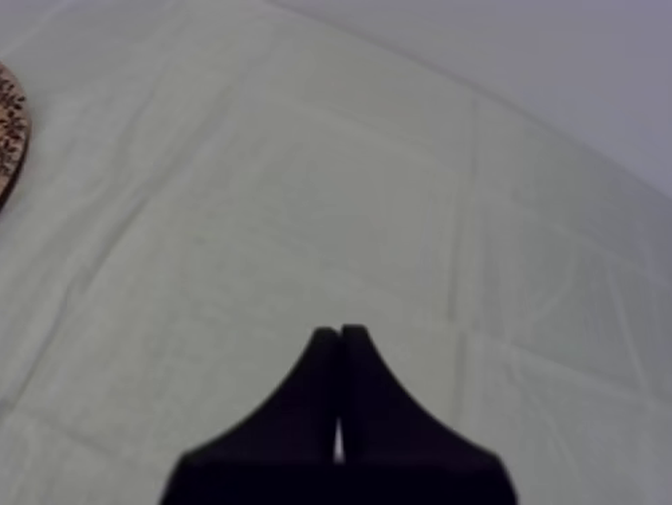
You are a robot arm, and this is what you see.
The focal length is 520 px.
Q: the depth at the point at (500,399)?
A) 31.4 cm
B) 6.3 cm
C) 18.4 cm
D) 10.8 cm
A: A)
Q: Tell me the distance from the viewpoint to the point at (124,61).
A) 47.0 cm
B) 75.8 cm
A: A)
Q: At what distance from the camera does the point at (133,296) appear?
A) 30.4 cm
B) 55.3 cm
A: A)
